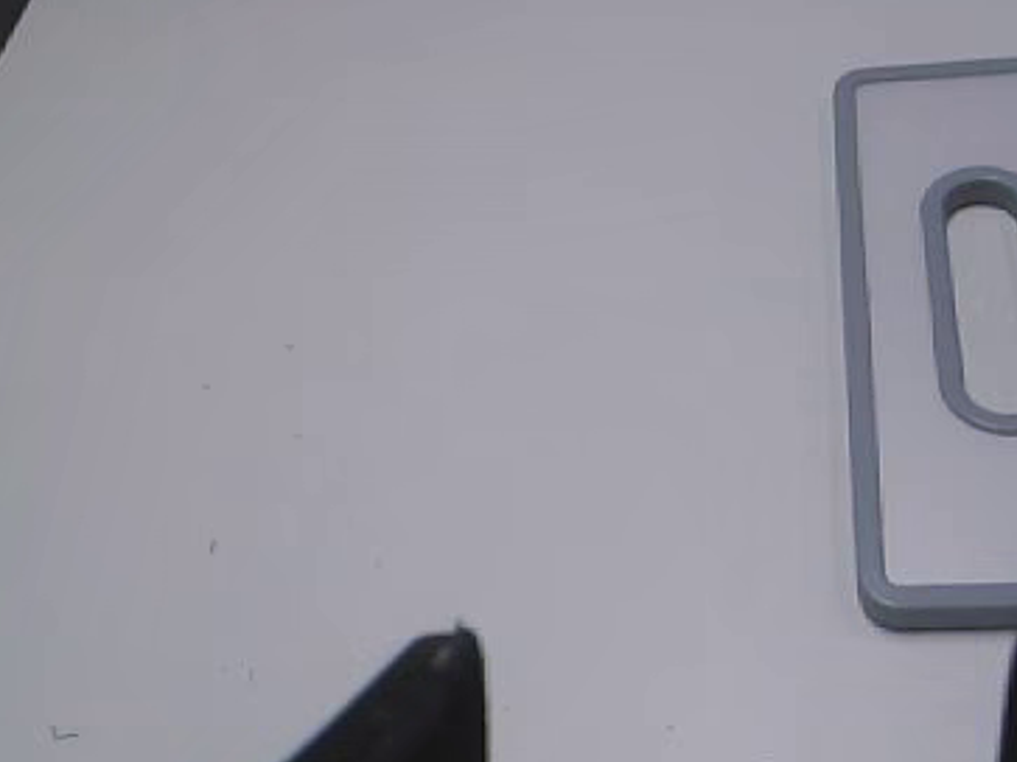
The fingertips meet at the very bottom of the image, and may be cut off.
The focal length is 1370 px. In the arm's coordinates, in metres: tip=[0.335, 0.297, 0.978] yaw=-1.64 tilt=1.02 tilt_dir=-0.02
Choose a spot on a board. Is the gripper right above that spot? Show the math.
Board: at (869, 357)
Spot straight below the gripper: below the image
Offset right in the image ≈ 0.026 m
Offset up in the image ≈ 0.214 m
Image right, in the arm's axes = (cos(yaw), sin(yaw)) = (cos(-1.64), sin(-1.64)) = (-0.069, -0.998)
Image up, in the arm's axes = (-sin(yaw), cos(yaw)) = (0.998, -0.069)
Move = offset right · image right + offset up · image up = 0.026 · (-0.069, -0.998) + 0.214 · (0.998, -0.069) = (0.212, -0.041) m
New position = tip + move = (0.335, 0.297) + (0.212, -0.041) = (0.547, 0.256) m
Length of the move = √(0.212² + (-0.041)²) = 0.216 m
Lined up (within 0.02 m)? 0.216 ≥ 0.02, so no
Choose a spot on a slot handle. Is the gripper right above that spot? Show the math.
Slot handle: at (998, 298)
Spot straight below the gripper: below the image
Offset right in the image ≈ 0.069 m
Offset up in the image ≈ 0.237 m
Image right, in the arm's axes = (cos(yaw), sin(yaw)) = (cos(-1.64), sin(-1.64)) = (-0.069, -0.998)
Image up, in the arm's axes = (-sin(yaw), cos(yaw)) = (0.998, -0.069)
Move = offset right · image right + offset up · image up = 0.069 · (-0.069, -0.998) + 0.237 · (0.998, -0.069) = (0.232, -0.085) m
New position = tip + move = (0.335, 0.297) + (0.232, -0.085) = (0.567, 0.212) m
Length of the move = √(0.232² + (-0.085)²) = 0.247 m
Lined up (within 0.02 m)? 0.247 ≥ 0.02, so no
